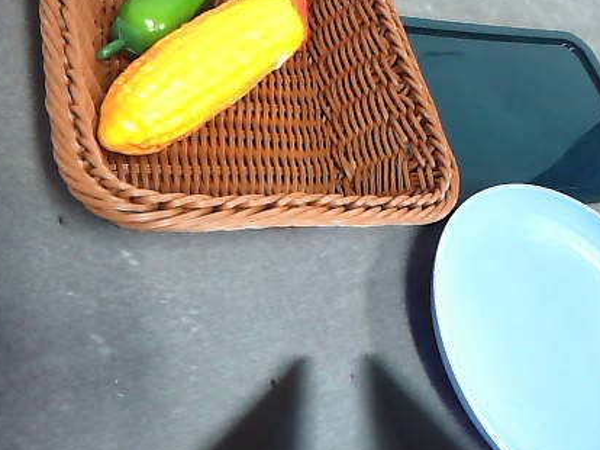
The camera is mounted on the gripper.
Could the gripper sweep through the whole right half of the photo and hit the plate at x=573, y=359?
yes
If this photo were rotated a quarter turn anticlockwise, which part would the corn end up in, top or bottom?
bottom
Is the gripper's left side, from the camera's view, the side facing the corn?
yes
